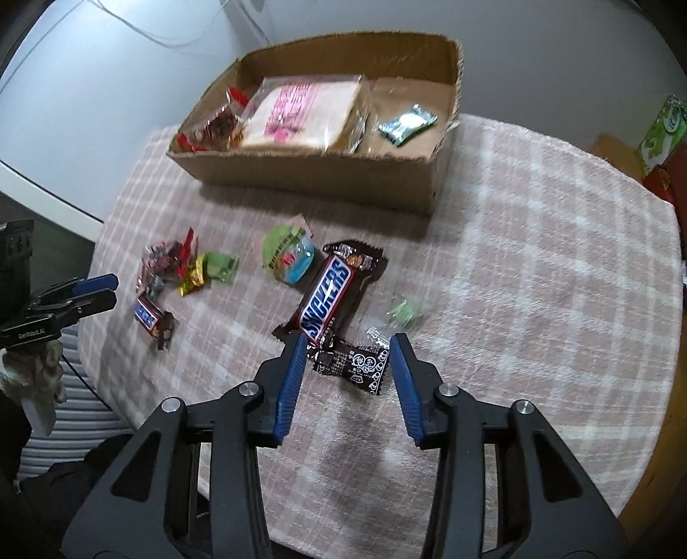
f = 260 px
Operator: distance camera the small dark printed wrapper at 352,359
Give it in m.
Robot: 0.154 m
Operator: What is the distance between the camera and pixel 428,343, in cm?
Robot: 15.5 cm
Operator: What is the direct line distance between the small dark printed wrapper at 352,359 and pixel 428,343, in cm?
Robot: 4.8 cm
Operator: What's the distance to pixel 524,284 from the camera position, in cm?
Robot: 14.7 cm
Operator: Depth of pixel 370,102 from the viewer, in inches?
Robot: 8.3 in
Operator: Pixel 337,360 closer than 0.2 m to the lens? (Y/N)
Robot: Y
